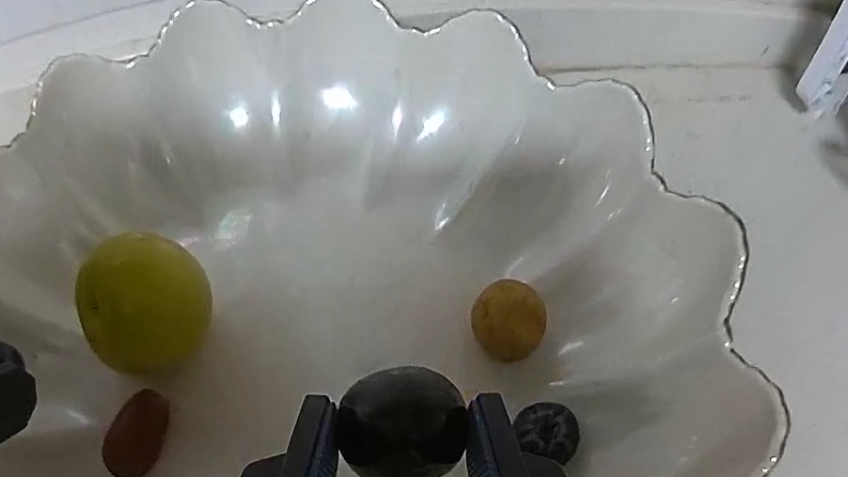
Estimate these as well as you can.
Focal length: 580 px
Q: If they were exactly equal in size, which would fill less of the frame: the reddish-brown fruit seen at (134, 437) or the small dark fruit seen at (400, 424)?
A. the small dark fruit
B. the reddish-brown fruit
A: B
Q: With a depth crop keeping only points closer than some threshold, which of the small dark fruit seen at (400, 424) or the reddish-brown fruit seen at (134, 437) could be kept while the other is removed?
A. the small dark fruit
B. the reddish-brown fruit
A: A
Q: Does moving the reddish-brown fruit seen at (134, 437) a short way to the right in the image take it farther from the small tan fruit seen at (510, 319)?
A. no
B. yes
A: A
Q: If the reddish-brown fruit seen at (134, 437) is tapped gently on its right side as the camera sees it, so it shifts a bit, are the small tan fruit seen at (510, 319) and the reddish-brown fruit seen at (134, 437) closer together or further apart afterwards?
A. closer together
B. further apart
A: B
